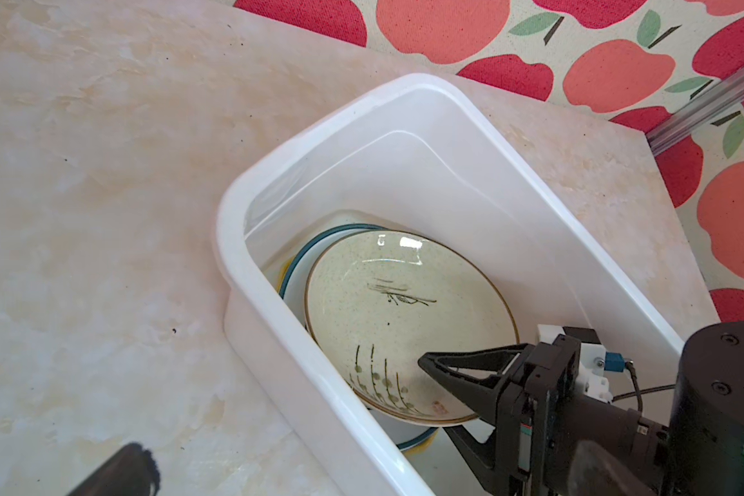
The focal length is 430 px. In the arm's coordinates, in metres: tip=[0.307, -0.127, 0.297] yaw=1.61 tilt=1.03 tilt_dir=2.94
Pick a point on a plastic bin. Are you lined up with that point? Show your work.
Plastic bin: pixel (406, 161)
Spot straight below the gripper: (214, 477)
Offset right in the image ≈ 0.119 m
Offset up in the image ≈ 0.229 m
Image right, in the arm's axes = (cos(yaw), sin(yaw)) = (cos(1.61), sin(1.61)) = (-0.039, 0.999)
Image up, in the arm's axes = (-sin(yaw), cos(yaw)) = (-0.999, -0.039)
Move = offset right × image right + offset up × image up = 0.119 × (-0.039, 0.999) + 0.229 × (-0.999, -0.039) = (-0.233, 0.110) m
New position = tip + move = (0.307, -0.127) + (-0.233, 0.110) = (0.074, -0.017) m
Length of the move = √((-0.233)² + 0.110²) = 0.258 m
Lined up (within 0.02 m)? 0.258 ≥ 0.02, so no
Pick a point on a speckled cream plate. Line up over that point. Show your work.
Speckled cream plate: pixel (401, 300)
Spot straight below the gripper: (214, 477)
Offset right in the image ≈ 0.133 m
Offset up in the image ≈ 0.125 m
Image right, in the arm's axes = (cos(yaw), sin(yaw)) = (cos(1.61), sin(1.61)) = (-0.039, 0.999)
Image up, in the arm's axes = (-sin(yaw), cos(yaw)) = (-0.999, -0.039)
Move = offset right × image right + offset up × image up = 0.133 × (-0.039, 0.999) + 0.125 × (-0.999, -0.039) = (-0.130, 0.128) m
New position = tip + move = (0.307, -0.127) + (-0.130, 0.128) = (0.177, 0.001) m
Length of the move = √((-0.130)² + 0.128²) = 0.182 m
Lined up already (within 0.02 m)? 0.182 ≥ 0.02, so no
